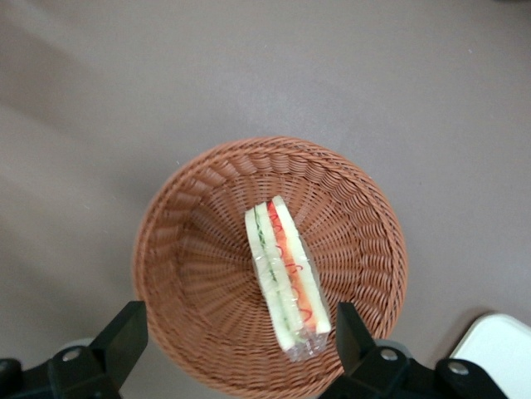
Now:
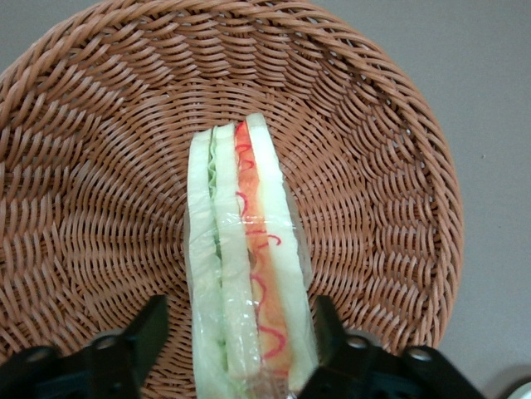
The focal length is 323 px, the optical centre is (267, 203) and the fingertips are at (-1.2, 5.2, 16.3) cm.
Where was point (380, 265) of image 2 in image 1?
[366, 263]
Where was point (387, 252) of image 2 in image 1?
[368, 254]
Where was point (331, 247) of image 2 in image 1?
[334, 258]
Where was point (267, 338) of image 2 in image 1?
[304, 313]
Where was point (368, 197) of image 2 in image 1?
[351, 224]
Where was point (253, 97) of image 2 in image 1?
[273, 182]
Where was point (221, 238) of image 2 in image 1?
[274, 271]
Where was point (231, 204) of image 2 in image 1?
[275, 253]
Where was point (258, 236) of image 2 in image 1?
[291, 267]
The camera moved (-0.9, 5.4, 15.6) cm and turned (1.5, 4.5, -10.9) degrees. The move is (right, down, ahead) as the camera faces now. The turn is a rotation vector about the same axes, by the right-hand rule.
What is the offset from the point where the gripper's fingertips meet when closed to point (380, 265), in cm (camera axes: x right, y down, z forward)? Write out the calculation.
In image 1: (366, 263)
Lens distortion: small
With the camera's turn undone = (366, 263) rotated by (-1.5, -4.5, 10.9) degrees = (326, 286)
Disparity in x = 326 − 380 = -54 px
Pixels from centre = 326 − 267 = 59 px
Depth = (focal length × move right − pixels from centre × move ahead) ÷ disparity = (323 × (-0.9) − 59 × 15.6) ÷ (-54) = (-290.7 − 920.4) ÷ (-54) = -1211.1 ÷ (-54) = 22.4 cm
Right of the camera = (x − centre x) × depth ÷ focal length = (380 − 267) × 22.4 ÷ 323 = 7.8 cm
Down from the camera = (y − centre y) × depth ÷ focal length = (265 − 203) × 22.4 ÷ 323 = 4.3 cm
Offset = (right, down, depth) − fingertips = (7.8, 4.3, 22.4) − (-1.2, 5.2, 16.3) = (9.0, -0.9, 6.1) cm
Would closing now pinch that exact spot? no
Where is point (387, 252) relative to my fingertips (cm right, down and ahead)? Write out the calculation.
In image 1: (368, 254)
Lens distortion: small
With the camera's turn undone = (368, 254) rotated by (-1.5, -4.5, 10.9) degrees = (329, 277)
Disparity in x = 329 − 387 = -58 px
Pixels from centre = 329 − 267 = 62 px
Depth = (focal length × move right − pixels from centre × move ahead) ÷ disparity = (323 × (-0.9) − 62 × 15.6) ÷ (-58) = (-290.7 − 967.2) ÷ (-58) = -1257.9 ÷ (-58) = 21.7 cm
Right of the camera = (x − centre x) × depth ÷ focal length = (387 − 267) × 21.7 ÷ 323 = 8.1 cm
Down from the camera = (y − centre y) × depth ÷ focal length = (252 − 203) × 21.7 ÷ 323 = 3.3 cm
Offset = (right, down, depth) − fingertips = (8.1, 3.3, 21.7) − (-1.2, 5.2, 16.3) = (9.3, -1.9, 5.4) cm
Would closing now pinch that exact spot? no
